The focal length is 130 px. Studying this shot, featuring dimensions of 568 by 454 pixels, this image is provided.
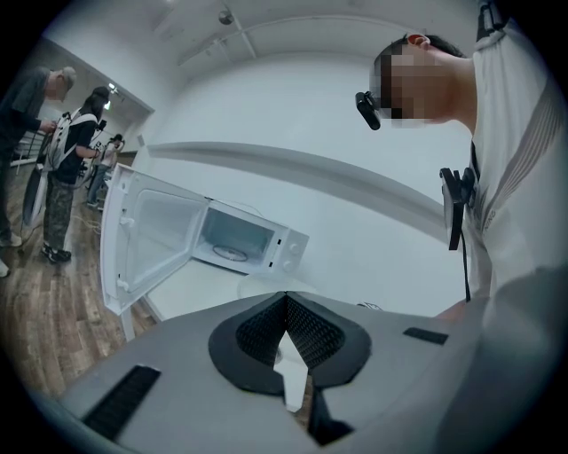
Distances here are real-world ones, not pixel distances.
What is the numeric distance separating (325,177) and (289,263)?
64.1 centimetres

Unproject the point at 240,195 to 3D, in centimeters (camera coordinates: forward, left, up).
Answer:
(100.9, 35.7, 25.1)

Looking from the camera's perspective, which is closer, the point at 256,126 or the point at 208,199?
the point at 208,199

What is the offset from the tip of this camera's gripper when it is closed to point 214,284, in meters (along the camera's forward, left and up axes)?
(0.282, 0.242, -0.135)

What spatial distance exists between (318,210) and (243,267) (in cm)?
57.8

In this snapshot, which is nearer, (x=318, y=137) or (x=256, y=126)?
(x=318, y=137)

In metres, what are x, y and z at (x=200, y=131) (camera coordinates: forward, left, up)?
(1.019, 0.838, 0.944)

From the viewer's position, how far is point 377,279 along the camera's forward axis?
2.369 ft

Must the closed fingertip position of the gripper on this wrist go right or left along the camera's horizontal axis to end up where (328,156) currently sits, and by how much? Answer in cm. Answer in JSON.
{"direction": "right", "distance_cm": 24.5}

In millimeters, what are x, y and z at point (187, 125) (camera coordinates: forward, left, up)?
(1106, 1117, 1170)

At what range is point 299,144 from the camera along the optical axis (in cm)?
75.5

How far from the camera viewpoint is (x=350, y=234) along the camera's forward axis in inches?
31.28

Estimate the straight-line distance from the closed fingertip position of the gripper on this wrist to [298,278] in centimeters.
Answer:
79.4

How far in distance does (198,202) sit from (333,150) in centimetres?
74.8

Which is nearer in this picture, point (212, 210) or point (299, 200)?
point (212, 210)

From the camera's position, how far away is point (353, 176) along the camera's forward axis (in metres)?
0.787

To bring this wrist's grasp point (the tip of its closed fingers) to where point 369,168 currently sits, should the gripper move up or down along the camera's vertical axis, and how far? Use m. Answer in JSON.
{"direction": "up", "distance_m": 0.383}

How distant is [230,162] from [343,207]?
1007 mm

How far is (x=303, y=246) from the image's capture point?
0.553 metres

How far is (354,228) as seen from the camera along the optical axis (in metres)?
0.791

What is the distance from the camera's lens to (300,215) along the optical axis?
882 mm

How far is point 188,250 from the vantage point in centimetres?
41.8

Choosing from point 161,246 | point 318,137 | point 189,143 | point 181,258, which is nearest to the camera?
point 161,246

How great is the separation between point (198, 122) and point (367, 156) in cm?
161.4

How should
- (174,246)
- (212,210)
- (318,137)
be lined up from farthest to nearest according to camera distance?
1. (318,137)
2. (212,210)
3. (174,246)

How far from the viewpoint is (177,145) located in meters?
1.207

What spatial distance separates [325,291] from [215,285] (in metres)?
0.675
